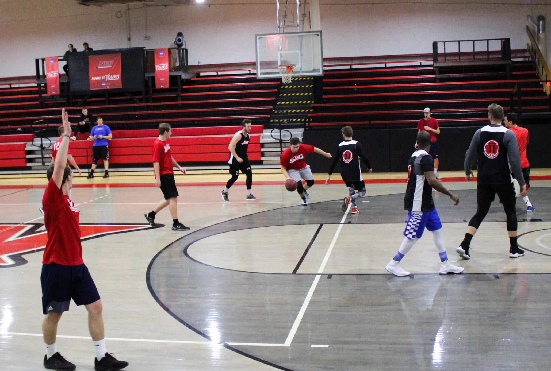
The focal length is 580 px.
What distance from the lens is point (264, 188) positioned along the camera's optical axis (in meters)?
14.1

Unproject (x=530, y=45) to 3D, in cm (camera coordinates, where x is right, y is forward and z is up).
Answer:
(904, 2035, 497)

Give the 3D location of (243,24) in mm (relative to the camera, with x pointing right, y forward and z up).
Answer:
(-1248, 22831, 6299)

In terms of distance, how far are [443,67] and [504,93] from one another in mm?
2755

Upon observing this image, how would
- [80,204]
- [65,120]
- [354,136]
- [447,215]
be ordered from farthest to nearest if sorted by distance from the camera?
[354,136]
[80,204]
[447,215]
[65,120]

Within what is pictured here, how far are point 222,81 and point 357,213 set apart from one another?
13056 millimetres

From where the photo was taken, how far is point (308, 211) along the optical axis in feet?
35.0

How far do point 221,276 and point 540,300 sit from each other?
3.37 metres

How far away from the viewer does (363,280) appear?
6273 mm

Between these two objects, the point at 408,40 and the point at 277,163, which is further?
the point at 408,40

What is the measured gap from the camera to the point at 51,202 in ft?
14.0

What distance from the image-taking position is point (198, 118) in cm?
2018

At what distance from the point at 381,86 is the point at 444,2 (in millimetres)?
4339

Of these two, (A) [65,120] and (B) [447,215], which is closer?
(A) [65,120]

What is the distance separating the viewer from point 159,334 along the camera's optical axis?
16.4 ft

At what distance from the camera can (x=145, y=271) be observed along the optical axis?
7034mm

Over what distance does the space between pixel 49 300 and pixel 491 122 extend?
16.6 feet

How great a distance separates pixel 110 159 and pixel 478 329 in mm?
16641

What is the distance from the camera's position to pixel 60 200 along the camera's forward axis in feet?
14.1

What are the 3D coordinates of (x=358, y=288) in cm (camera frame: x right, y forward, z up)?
(86, 600, -106)

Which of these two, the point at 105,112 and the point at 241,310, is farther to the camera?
the point at 105,112

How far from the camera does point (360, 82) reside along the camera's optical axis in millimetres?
20545

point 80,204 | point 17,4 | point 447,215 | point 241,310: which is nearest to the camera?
point 241,310
